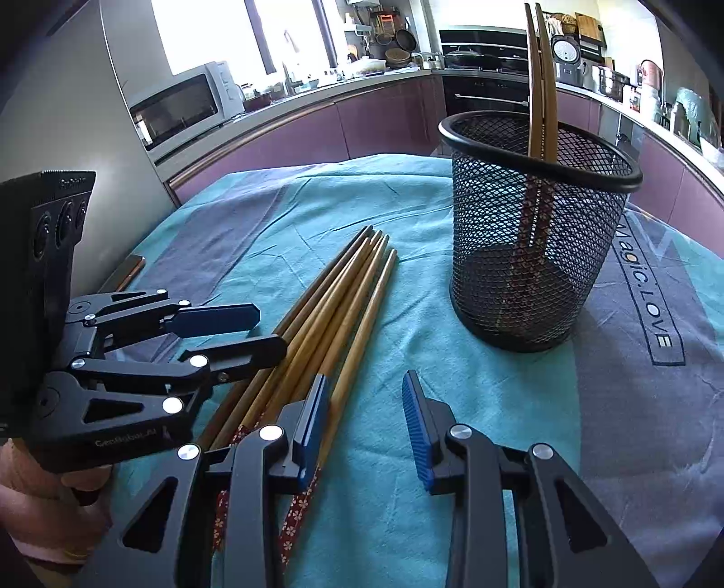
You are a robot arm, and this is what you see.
Of the pair pixel <292, 188> and pixel <243, 152>, the one farther out is pixel <243, 152>.
Of pixel <236, 488> and pixel <188, 129>, the more distant from the viewpoint is pixel <188, 129>.
From pixel <497, 425> to pixel <259, 291> it is 17.5 cm.
Along the camera's viewing axis, pixel <258, 413> is 11.5 cm out.
The estimated depth of pixel <259, 291> from the camera is 19.4 cm.
The camera is separated from pixel <497, 425> by 11.0 cm.
The distance from pixel <236, 488> to pixel <243, 152> is 81.9 cm.
